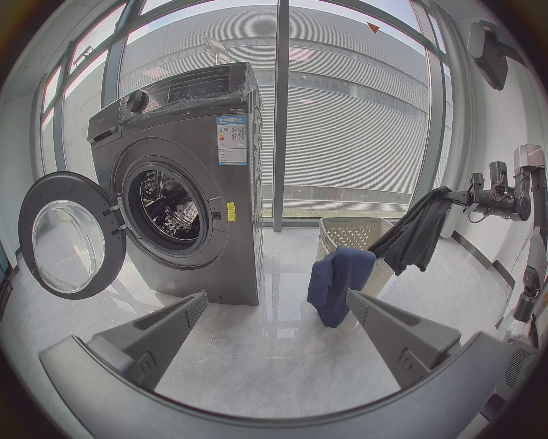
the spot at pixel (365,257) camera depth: 16.3 inches.
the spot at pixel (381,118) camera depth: 35.5 inches.
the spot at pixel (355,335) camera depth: 18.5 inches.
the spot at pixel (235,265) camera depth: 18.7 inches.
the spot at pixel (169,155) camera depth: 12.4 inches.
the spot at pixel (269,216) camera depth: 49.6 inches.
